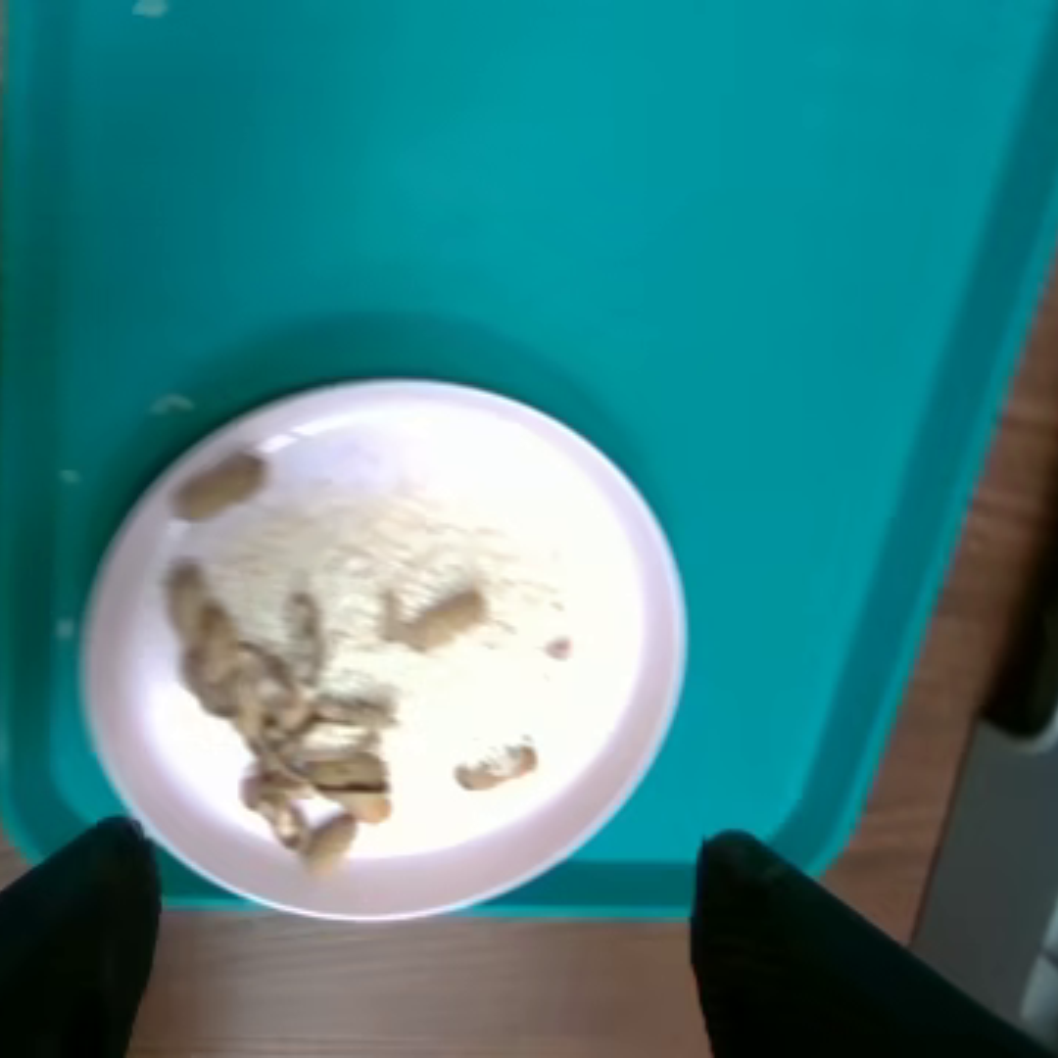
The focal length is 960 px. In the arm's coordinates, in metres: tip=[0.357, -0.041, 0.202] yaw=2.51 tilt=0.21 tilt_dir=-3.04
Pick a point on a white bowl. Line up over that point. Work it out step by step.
White bowl: at (357, 439)
Spot straight below the gripper: (319, 435)
Offset right in the image ≈ 0.011 m
Offset up in the image ≈ -0.002 m
Image right, in the arm's axes = (cos(yaw), sin(yaw)) = (cos(2.51), sin(2.51)) = (-0.807, 0.590)
Image up, in the arm's axes = (-sin(yaw), cos(yaw)) = (-0.590, -0.807)
Move = offset right * image right + offset up * image up = 0.011 * (-0.807, 0.590) + (-0.002) * (-0.590, -0.807) = (-0.008, 0.008) m
New position = tip + move = (0.357, -0.041) + (-0.008, 0.008) = (0.349, -0.033) m
Length of the move = sqrt((-0.008)^2 + 0.008^2) = 0.011 m
Lined up before the move (within 0.02 m)? 0.011 < 0.02, so yes
